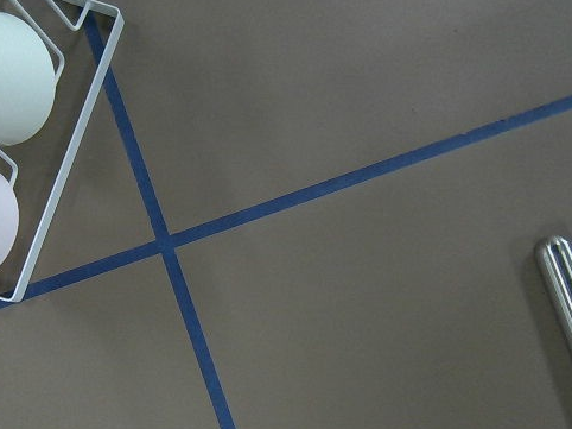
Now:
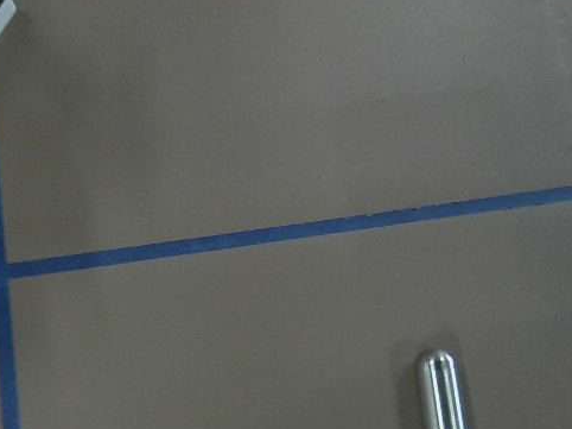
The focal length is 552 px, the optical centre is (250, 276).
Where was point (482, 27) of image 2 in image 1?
out of view
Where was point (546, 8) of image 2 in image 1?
out of view
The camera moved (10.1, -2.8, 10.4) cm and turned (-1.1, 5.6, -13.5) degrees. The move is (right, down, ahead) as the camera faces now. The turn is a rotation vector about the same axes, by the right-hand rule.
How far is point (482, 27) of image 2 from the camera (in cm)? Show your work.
In image 1: out of view, so can't triangulate
Depth by eye ~ 33.7 cm
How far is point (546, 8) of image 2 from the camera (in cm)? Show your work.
In image 1: out of view, so can't triangulate
Depth by eye ~ 34.4 cm
